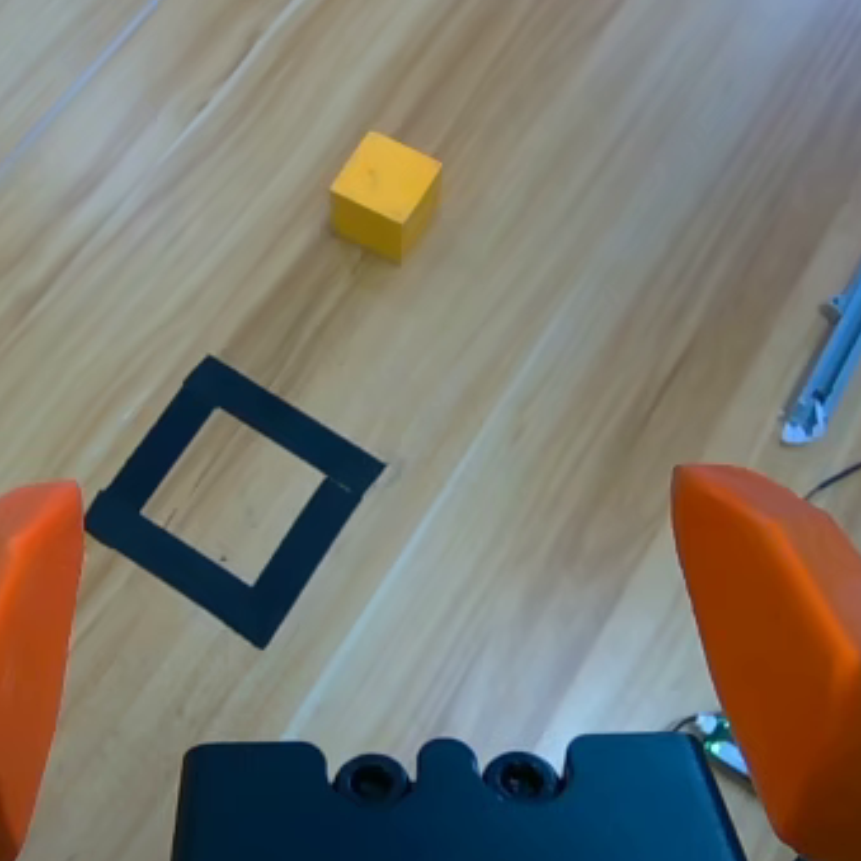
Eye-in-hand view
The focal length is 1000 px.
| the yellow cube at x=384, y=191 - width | 4.9cm |
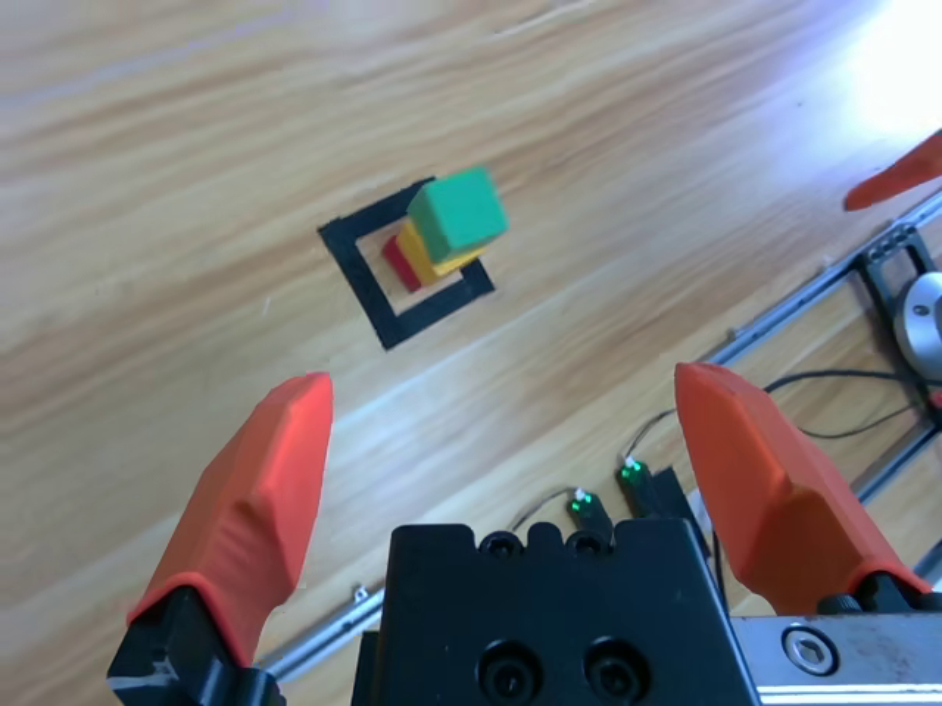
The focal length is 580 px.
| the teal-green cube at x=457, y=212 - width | 5.0cm |
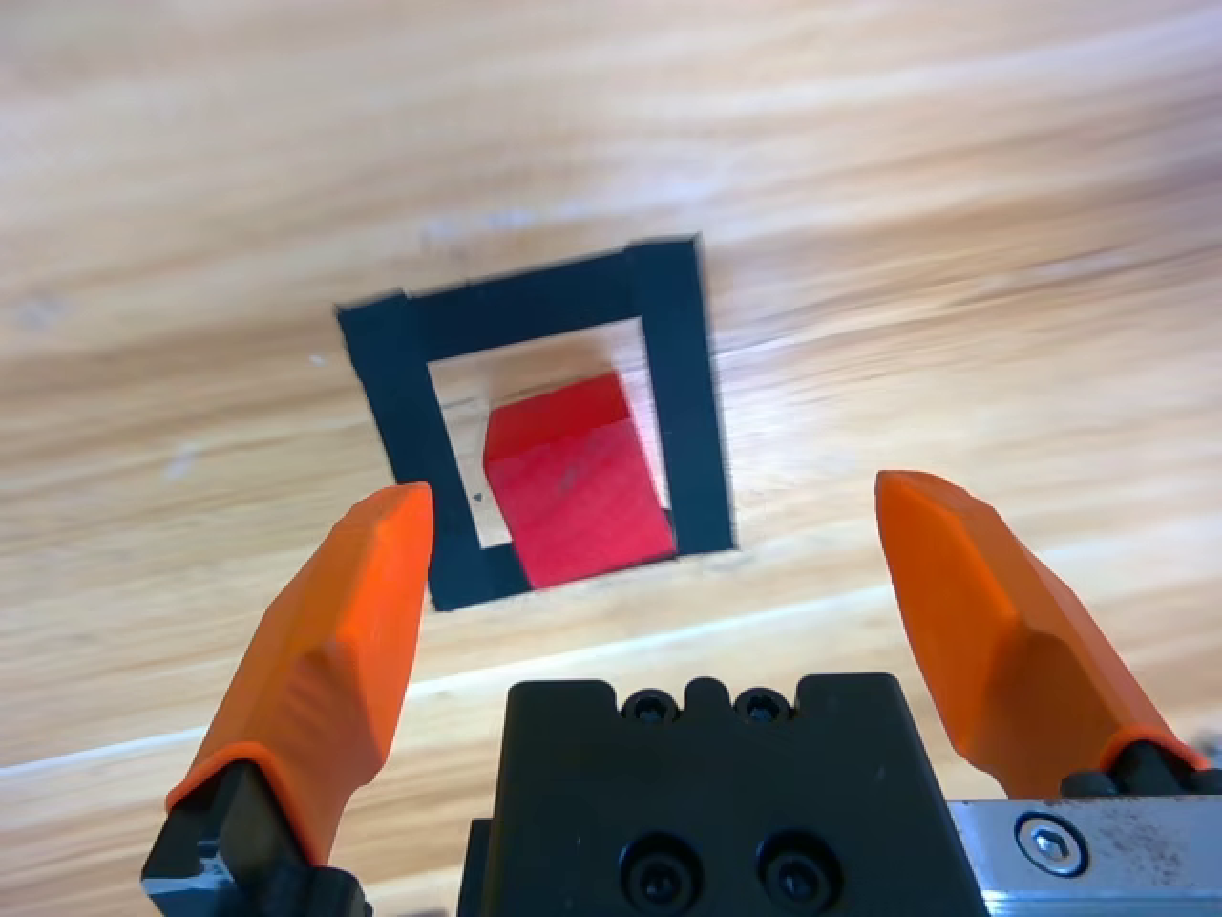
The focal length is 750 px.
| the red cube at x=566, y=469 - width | 3.9cm |
